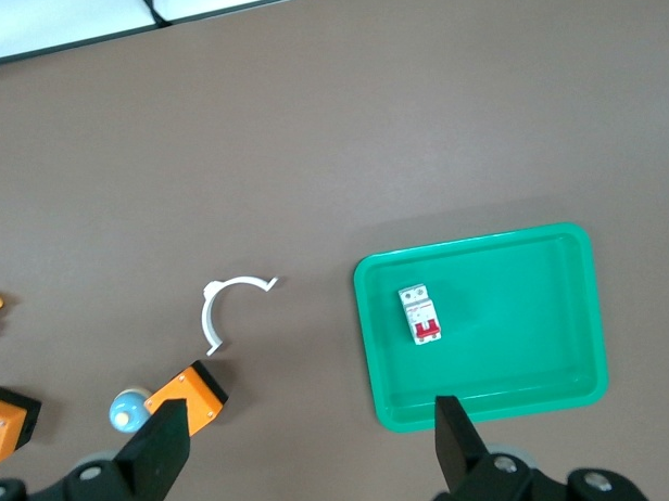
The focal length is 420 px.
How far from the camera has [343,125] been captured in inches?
23.80

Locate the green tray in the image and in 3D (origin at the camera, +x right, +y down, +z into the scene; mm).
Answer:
[489,343], at (227, 136, 612)

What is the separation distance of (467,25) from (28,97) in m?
0.65

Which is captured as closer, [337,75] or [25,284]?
[337,75]

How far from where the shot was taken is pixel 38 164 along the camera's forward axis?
2.075 ft

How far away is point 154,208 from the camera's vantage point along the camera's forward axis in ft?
2.06

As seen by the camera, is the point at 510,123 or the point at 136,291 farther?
the point at 136,291

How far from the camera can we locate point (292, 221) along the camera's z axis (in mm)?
617

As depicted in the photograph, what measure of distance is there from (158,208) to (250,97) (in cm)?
21.4

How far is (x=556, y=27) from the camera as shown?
58.0cm

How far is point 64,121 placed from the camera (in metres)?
0.63

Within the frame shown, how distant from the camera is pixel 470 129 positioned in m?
0.59

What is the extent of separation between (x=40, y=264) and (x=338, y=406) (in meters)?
0.50

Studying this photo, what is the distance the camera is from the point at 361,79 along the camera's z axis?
59.9 centimetres

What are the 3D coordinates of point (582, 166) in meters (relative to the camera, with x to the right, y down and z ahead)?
(0.353, -0.120, 0.590)

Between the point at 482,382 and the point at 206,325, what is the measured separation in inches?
16.28

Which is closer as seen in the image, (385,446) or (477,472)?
(477,472)

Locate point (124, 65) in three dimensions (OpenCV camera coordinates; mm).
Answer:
(-309, -272, 616)
